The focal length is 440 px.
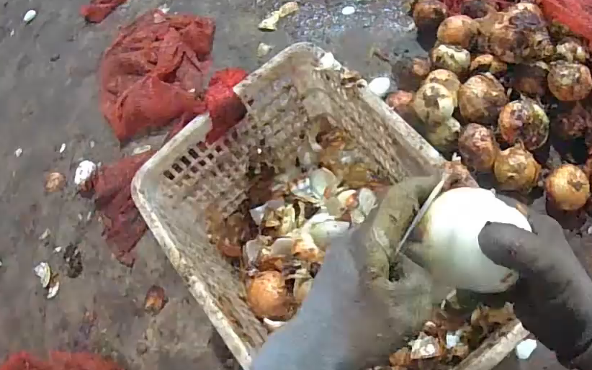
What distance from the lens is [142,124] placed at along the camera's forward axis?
102.4cm

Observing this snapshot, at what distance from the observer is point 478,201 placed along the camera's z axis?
0.264 m

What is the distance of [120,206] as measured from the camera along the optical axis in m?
0.962

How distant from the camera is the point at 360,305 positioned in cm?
24.2

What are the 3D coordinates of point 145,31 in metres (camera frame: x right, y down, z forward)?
(-0.463, -0.468, 1.219)

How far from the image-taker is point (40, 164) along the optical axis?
1169mm

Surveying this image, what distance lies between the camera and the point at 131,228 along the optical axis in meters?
0.938

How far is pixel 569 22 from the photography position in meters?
0.705

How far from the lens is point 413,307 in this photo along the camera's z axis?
24.2 centimetres

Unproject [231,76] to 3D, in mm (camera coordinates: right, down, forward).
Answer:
(-108, -178, 706)

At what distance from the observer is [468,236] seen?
255mm

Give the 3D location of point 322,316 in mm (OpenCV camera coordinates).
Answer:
(15, 78, 255)

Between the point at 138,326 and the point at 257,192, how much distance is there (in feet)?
1.225
